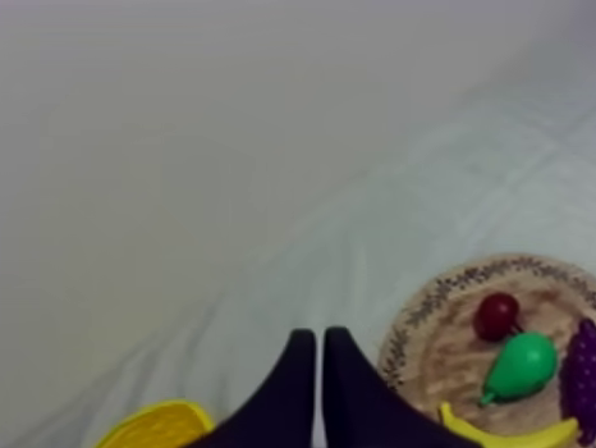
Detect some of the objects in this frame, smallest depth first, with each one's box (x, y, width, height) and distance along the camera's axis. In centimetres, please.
green toy pear: [480, 333, 78, 73]; 47.5 cm
red toy cherry: [473, 292, 49, 50]; 53.5 cm

